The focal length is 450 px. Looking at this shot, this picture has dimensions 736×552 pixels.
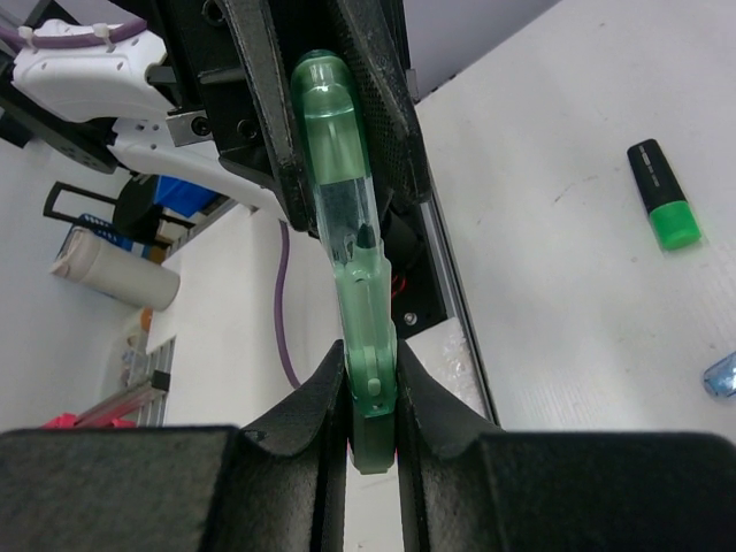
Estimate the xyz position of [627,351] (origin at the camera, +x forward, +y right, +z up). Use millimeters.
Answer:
(338, 189, -52)

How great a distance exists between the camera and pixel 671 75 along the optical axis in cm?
40.7

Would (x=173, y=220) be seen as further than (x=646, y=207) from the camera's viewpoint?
Yes

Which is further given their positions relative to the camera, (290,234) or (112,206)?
(112,206)

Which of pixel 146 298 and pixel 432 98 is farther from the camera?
pixel 146 298

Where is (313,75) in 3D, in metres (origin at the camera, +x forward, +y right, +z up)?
(0.079, -0.011, 0.037)

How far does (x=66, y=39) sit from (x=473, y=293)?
0.381 metres

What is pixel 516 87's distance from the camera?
521 millimetres

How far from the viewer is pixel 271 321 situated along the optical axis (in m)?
0.623

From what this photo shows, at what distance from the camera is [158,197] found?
1.014 m

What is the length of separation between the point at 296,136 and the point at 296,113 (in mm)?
14

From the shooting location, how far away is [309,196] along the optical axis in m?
0.072

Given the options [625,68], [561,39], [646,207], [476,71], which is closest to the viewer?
[646,207]

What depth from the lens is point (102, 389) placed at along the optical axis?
7.344 ft

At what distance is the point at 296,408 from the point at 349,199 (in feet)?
0.135

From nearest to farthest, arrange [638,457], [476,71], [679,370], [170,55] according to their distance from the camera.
[638,457], [170,55], [679,370], [476,71]

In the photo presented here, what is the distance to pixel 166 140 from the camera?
14.30 inches

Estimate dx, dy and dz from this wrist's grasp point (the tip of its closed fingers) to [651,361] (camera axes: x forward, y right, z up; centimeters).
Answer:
(17.6, 20.1, -3.9)

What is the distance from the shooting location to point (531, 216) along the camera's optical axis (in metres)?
0.439

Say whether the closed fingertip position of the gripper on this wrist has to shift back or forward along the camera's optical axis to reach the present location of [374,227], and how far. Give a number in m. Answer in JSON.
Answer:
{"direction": "back", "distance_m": 0.057}

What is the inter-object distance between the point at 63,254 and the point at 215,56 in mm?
756

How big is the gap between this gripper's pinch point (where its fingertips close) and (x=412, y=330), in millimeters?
312

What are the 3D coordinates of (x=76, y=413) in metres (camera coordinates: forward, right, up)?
(2.099, -1.411, -0.613)

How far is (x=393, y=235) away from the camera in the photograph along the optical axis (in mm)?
454

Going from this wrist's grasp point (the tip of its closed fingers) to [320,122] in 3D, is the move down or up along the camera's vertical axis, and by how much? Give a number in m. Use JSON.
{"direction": "up", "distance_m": 0.047}

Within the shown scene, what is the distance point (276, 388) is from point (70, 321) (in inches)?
85.99

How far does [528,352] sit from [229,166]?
321 mm
